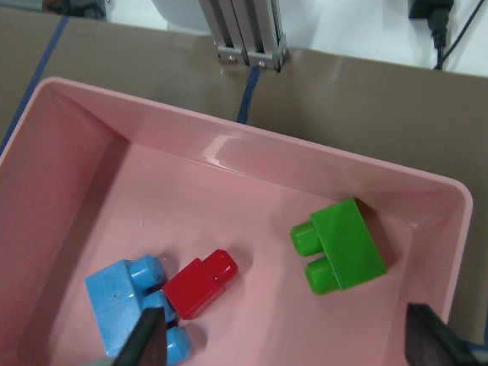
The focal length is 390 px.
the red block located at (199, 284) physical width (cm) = 3.5
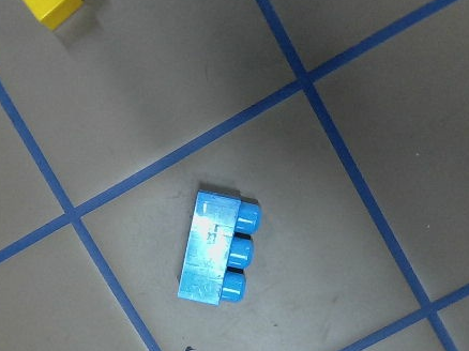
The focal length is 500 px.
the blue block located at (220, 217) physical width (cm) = 5.7
